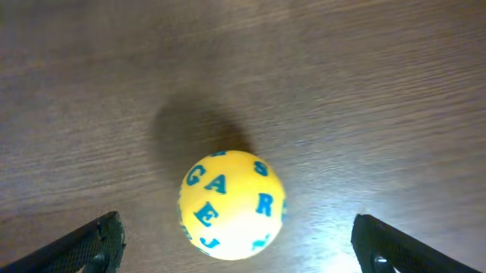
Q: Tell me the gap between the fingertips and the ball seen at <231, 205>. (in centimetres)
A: approx 3.2 cm
